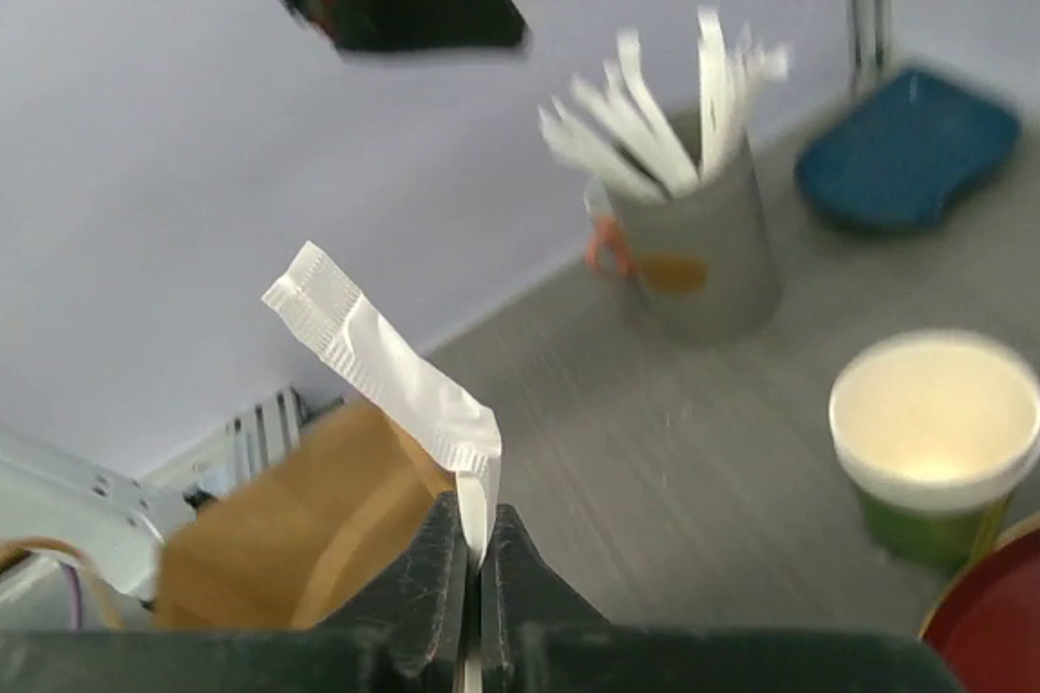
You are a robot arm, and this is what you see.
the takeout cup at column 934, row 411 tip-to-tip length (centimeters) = 12.5
